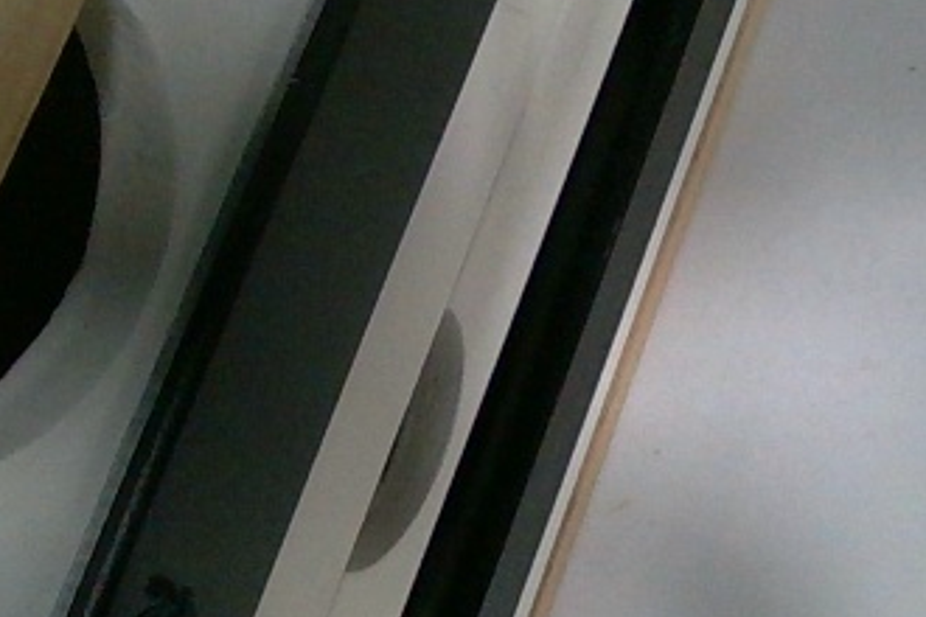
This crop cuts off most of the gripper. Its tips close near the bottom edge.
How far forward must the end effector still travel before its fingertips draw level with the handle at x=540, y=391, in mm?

29 mm

